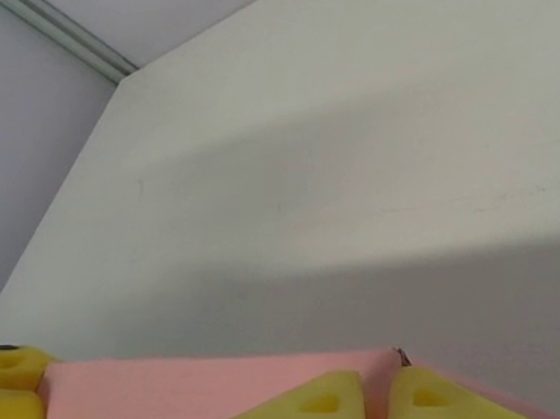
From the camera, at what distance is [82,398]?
0.565 feet

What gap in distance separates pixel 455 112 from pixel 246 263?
0.14 m

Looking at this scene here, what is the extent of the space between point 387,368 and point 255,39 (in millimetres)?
457

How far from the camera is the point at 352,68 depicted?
36.6 centimetres

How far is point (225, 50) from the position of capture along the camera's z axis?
1.822 ft

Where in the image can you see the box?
(177, 407)

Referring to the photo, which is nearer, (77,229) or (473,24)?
(473,24)

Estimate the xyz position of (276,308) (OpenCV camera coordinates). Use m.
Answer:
(-0.001, 0.048, 0.298)

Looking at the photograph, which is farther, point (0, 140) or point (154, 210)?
point (0, 140)

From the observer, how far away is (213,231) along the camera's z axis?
0.39 m

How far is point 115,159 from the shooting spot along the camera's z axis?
24.46 inches

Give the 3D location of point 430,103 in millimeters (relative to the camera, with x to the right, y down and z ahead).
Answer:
(77, -54, 291)

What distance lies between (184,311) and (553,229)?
0.23 meters

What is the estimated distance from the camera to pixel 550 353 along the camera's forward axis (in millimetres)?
181

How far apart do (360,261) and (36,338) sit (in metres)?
0.34

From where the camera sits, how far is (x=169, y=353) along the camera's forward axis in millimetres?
350

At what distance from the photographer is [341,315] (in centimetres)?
26.1
